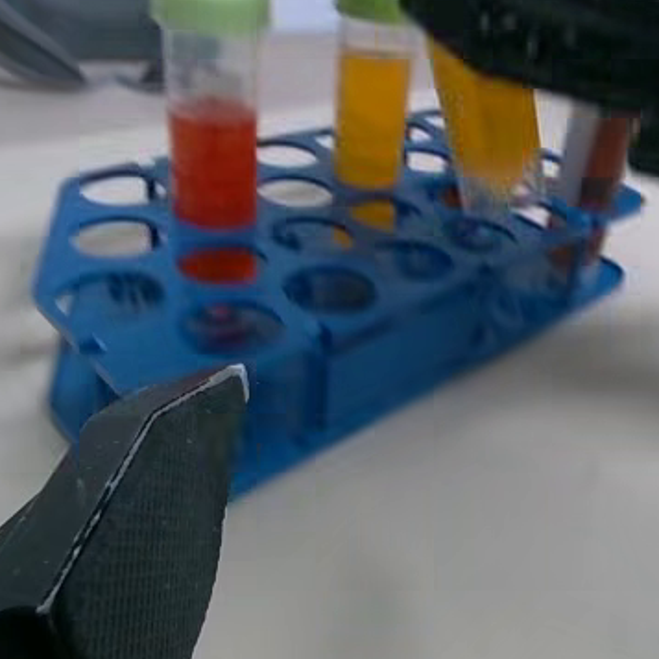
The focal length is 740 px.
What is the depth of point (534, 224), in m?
0.28
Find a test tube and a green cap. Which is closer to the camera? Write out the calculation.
Test tube: pixel (379, 37), depth ≈ 25.3 cm
Green cap: pixel (209, 2), depth ≈ 19.8 cm
Comparison: 19.8 < 25.3
Answer: green cap
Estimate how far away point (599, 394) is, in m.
0.27
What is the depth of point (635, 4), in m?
0.17
